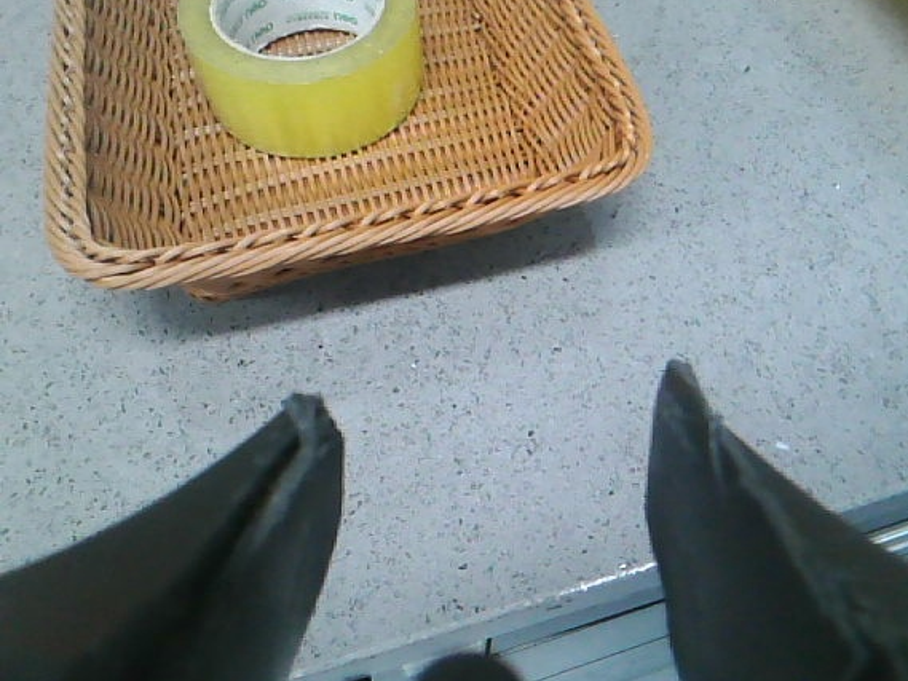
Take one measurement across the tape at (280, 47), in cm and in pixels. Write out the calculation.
True size ≈ 10.3 cm
Opposite edges: (190, 57), (419, 32)
Apparent size = sqrt((419 - 190)^2 + (57 - 32)^2) = 230 px
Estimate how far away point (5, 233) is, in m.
0.372
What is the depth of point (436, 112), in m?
0.407
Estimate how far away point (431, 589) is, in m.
0.292
